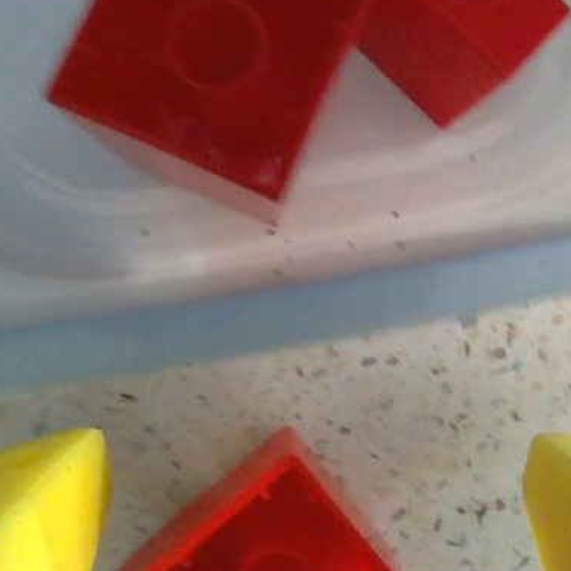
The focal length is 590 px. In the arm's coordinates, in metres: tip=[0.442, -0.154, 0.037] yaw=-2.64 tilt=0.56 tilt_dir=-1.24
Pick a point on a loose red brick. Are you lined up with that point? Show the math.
Loose red brick: at (263, 552)
Going straight down, the gripper lands at: (316, 463)
Gap right in the image: about -0.009 m
Gap up in the image: about -0.014 m
Image right, in the arm's axes = (cos(yaw), sin(yaw)) = (cos(-2.64), sin(-2.64)) = (-0.877, -0.481)
Image up, in the arm's axes = (-sin(yaw), cos(yaw)) = (0.481, -0.877)
Move = gap right * image right + gap up * image up = -0.009 * (-0.877, -0.481) + (-0.014) * (0.481, -0.877) = (0.001, 0.017) m
Target = tip + move = (0.442, -0.154) + (0.001, 0.017) = (0.443, -0.137) m
Length of the move = sqrt(0.001^2 + 0.017^2) = 0.017 m
Lined up (within 0.02 m)? 0.017 < 0.02, so yes
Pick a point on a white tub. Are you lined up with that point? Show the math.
White tub: at (278, 316)
Going straight down, the gripper lands at: (316, 463)
Gap right in the image: about -0.008 m
Gap up in the image: about 0.025 m
Image right, in the arm's axes = (cos(yaw), sin(yaw)) = (cos(-2.64), sin(-2.64)) = (-0.877, -0.481)
Image up, in the arm's axes = (-sin(yaw), cos(yaw)) = (0.481, -0.877)
Move = gap right * image right + gap up * image up = -0.008 * (-0.877, -0.481) + 0.025 * (0.481, -0.877) = (0.019, -0.018) m
Target = tip + move = (0.442, -0.154) + (0.019, -0.018) = (0.461, -0.172) m
Length of the move = sqrt(0.019^2 + (-0.018)^2) = 0.026 m
Lined up (within 0.02 m)? 0.026 >= 0.02, so no
